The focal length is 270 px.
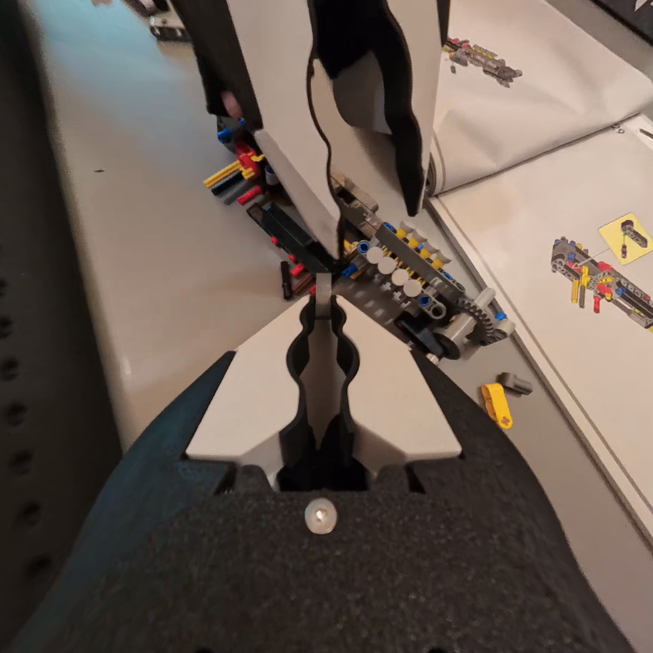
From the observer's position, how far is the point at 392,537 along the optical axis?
0.05 m

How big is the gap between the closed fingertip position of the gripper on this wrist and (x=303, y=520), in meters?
0.12

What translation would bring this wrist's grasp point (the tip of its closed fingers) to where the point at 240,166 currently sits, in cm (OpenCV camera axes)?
(-5.3, -8.6, 2.0)

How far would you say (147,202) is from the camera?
17.6cm

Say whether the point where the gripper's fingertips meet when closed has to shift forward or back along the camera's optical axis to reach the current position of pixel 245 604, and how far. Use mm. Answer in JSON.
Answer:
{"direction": "back", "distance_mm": 112}

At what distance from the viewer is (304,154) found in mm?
106

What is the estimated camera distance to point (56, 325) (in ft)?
0.45

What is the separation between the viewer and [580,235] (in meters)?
0.18

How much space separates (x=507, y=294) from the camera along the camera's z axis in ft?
0.55

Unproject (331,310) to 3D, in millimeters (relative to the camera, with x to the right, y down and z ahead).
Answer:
(2, -8, 134)

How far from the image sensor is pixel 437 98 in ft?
0.59

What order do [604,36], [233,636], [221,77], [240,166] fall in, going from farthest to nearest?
1. [604,36]
2. [240,166]
3. [221,77]
4. [233,636]

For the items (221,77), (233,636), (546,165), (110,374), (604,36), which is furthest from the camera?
(604,36)

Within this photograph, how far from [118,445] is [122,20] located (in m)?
0.31

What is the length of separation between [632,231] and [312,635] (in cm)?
27.3

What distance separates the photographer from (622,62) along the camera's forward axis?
20.7 cm

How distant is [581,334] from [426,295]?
0.11 m

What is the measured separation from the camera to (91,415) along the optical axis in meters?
0.13

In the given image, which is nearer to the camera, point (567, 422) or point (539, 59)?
point (567, 422)

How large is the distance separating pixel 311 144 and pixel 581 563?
233 mm

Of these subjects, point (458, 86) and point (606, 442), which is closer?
point (606, 442)

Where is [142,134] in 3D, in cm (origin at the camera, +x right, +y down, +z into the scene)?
(-12.6, -13.2, 18.8)

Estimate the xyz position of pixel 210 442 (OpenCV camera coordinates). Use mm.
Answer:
(-28, 28, 66)

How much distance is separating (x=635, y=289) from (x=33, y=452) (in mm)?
336

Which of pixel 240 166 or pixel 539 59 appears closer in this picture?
pixel 240 166

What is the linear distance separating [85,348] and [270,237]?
0.12 meters

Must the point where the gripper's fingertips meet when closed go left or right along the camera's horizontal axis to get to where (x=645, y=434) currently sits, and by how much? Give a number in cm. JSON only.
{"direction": "right", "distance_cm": 17.7}
